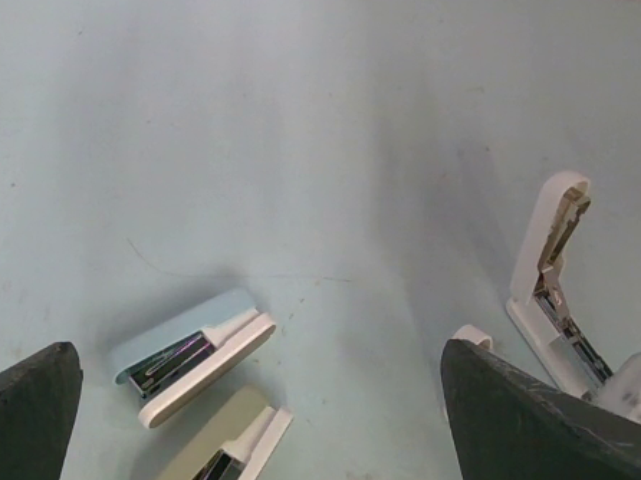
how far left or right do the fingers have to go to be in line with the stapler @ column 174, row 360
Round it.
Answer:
6 centimeters to the left to line up with the stapler @ column 174, row 360.
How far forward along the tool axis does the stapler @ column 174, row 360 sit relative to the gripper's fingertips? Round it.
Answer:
Around 12 centimeters to go.
